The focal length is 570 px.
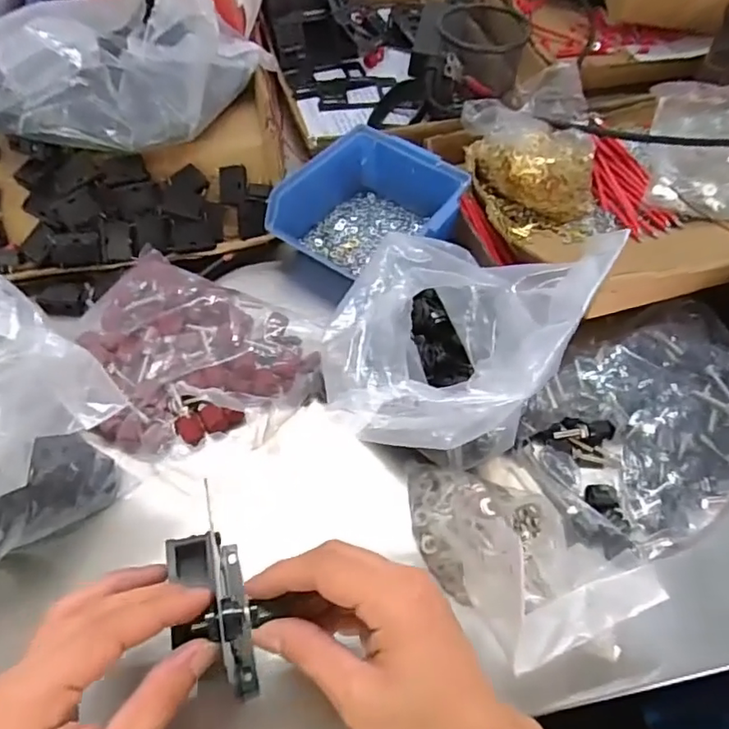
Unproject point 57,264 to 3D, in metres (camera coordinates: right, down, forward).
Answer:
(-0.259, -0.084, 0.481)

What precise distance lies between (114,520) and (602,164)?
522 millimetres

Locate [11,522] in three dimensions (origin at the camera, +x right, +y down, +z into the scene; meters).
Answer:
(-0.207, 0.093, 0.334)

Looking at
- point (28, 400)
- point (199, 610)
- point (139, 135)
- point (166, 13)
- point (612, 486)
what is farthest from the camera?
point (139, 135)

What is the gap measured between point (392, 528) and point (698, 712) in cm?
40.9

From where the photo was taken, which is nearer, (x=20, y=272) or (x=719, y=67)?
(x=20, y=272)

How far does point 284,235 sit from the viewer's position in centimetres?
49.1

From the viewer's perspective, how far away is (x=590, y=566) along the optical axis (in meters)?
0.31

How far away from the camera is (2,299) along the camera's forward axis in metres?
0.29

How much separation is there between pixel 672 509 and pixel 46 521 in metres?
0.40

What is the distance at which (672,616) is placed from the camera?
14.08 inches

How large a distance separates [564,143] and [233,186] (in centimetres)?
29.8

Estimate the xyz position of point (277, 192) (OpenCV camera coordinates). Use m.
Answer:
(-0.072, -0.142, 0.470)

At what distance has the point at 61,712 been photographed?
21.8 cm

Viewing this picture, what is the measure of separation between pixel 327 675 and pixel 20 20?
0.48 metres

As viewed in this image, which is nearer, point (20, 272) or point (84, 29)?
point (84, 29)

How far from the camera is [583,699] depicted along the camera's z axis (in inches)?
12.91

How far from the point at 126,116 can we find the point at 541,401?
393 mm

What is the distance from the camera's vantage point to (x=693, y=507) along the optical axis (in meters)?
0.37

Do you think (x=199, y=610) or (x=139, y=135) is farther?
(x=139, y=135)

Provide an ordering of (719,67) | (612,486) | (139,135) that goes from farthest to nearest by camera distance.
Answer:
1. (719,67)
2. (139,135)
3. (612,486)

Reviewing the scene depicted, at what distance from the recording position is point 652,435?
1.295ft

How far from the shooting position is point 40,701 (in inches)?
8.47
